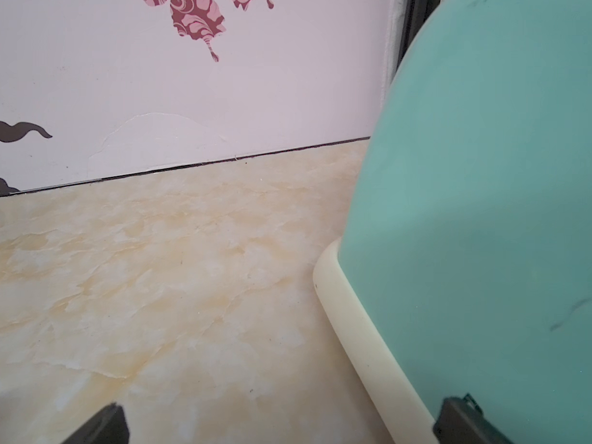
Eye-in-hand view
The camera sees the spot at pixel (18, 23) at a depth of 13.9 inches.
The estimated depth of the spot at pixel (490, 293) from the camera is 4.4 inches.
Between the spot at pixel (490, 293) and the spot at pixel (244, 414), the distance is 6.0 inches.
